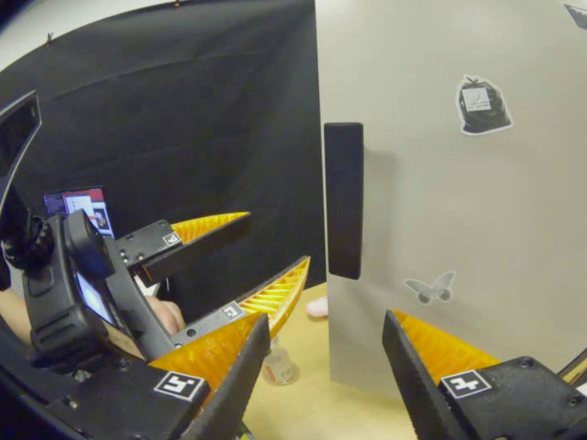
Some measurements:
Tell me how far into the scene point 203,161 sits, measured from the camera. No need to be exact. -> ~0.65 m.
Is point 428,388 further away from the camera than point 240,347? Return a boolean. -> False
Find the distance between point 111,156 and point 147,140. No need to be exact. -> ~0.14 m.
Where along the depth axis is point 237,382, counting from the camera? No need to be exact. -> ~0.08 m.
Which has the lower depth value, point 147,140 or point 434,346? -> Point 434,346.
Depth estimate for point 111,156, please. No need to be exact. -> ~0.65 m.
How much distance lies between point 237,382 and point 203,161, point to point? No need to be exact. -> ~0.66 m.
